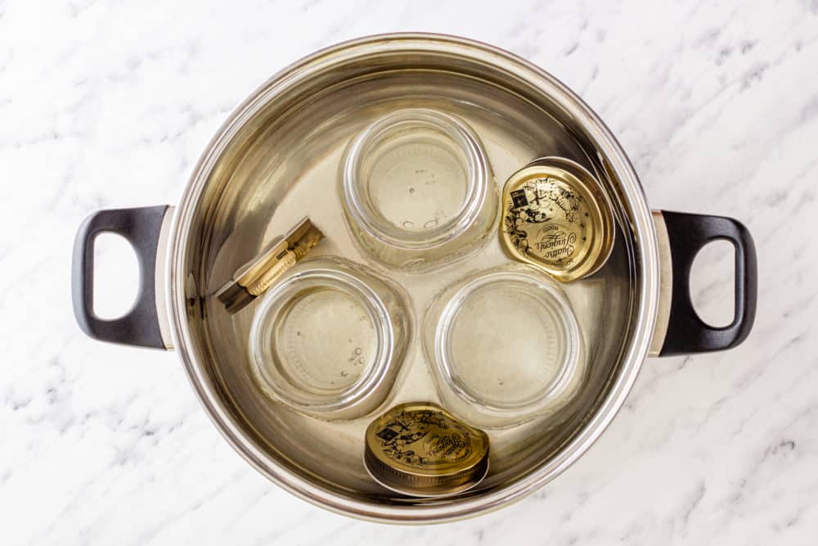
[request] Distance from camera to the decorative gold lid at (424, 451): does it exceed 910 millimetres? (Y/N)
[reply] N
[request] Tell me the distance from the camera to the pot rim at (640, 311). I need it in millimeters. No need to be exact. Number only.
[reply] 480
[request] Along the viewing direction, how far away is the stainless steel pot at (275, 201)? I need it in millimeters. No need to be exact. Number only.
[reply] 546
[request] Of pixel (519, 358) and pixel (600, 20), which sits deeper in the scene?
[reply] pixel (600, 20)
